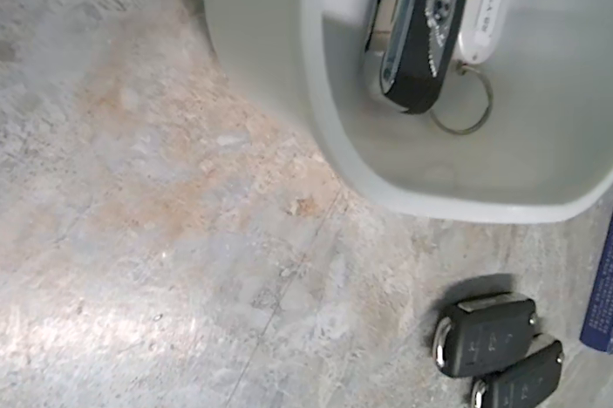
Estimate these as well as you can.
Q1. How far should the jaws open to grab the black car key @ (486, 329)?
Options: 3.7 inches | 2.3 inches | 0.9 inches | 1.4 inches
A1. 1.4 inches

Q2. what is distance of the black car key @ (486, 329) to the camera
Options: 7.3 inches | 15.4 inches | 22.2 inches | 10.6 inches
A2. 10.6 inches

